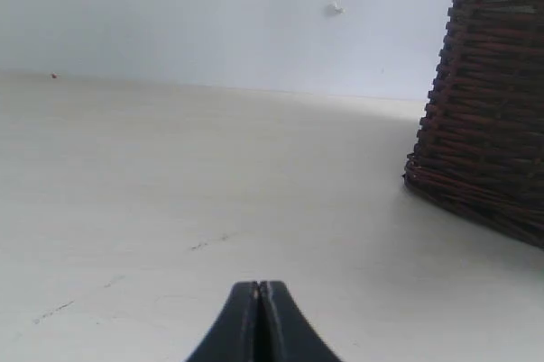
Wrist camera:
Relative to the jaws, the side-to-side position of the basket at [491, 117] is 22.0 centimetres right.
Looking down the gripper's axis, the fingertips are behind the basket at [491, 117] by 31.8 centimetres.
